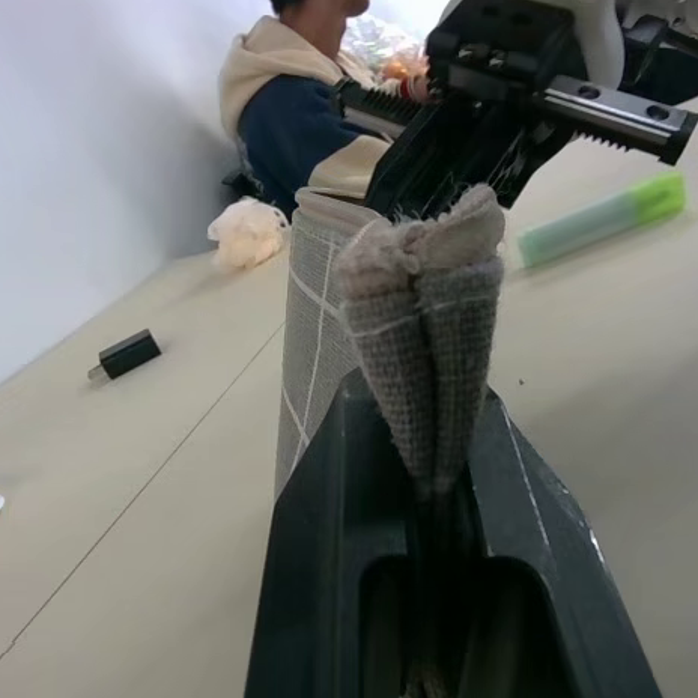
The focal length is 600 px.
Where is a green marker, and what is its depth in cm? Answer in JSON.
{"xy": [603, 221], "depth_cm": 38.4}
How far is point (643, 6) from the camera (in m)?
0.211
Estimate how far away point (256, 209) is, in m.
0.661
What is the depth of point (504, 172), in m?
0.184
